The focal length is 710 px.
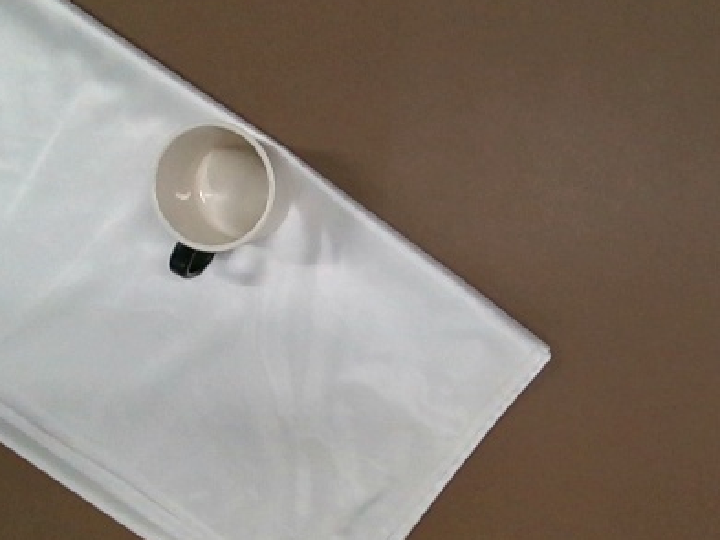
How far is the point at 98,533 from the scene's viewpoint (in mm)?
647

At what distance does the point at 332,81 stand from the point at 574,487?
410mm

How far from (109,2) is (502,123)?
345 mm

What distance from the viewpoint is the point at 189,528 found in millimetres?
635

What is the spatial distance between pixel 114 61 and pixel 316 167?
0.190 meters

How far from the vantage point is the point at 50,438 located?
2.104 ft

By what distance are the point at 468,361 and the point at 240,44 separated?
0.329 m

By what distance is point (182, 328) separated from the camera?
629 mm

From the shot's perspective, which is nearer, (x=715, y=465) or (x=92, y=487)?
(x=715, y=465)

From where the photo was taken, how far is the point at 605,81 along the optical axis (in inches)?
23.16

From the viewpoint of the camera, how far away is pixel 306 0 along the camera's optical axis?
0.609 m

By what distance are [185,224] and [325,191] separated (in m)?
0.118

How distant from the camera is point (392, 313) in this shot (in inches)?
24.02

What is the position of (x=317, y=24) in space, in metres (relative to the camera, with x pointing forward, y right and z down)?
(0.609, -0.034, -0.202)

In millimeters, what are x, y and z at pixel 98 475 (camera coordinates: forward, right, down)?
(639, -236, 186)

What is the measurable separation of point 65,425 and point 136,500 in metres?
0.093

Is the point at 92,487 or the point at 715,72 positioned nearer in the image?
the point at 715,72

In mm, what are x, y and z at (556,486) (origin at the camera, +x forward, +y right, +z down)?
(607, 174, 192)

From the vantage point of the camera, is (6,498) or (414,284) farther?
(6,498)

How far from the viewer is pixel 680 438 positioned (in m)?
0.594

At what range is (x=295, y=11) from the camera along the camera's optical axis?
61.0 cm
